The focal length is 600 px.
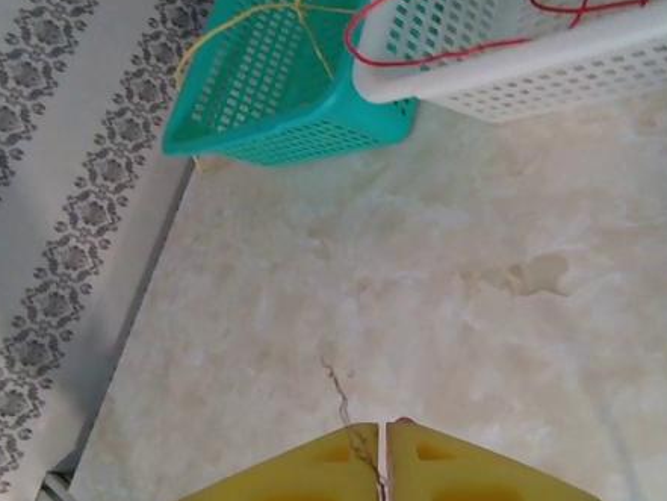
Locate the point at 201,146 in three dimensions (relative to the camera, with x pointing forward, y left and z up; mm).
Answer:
(509, 111, 89)

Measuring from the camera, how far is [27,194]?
0.715 m

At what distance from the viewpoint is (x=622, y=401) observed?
289mm

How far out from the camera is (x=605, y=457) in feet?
0.936

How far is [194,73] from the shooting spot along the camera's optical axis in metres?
0.590

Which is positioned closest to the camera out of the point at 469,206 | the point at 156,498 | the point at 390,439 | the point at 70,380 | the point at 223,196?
the point at 390,439

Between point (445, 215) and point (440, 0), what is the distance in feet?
0.504

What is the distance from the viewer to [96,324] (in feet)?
2.524

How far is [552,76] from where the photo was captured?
1.041 ft

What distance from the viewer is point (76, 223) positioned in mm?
751

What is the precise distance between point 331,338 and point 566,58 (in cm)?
27.5

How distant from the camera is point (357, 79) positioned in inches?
14.55

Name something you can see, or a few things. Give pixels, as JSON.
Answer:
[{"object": "thin strand", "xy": [342, 389]}, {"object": "yellow cable", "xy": [298, 5]}]

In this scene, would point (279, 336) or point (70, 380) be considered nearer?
point (279, 336)

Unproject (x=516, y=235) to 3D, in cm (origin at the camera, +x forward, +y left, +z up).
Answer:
(37.1, -11.6, 1.0)

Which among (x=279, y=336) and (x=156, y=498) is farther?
(x=156, y=498)

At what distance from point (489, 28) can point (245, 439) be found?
1.228ft

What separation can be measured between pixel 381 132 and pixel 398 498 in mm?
412
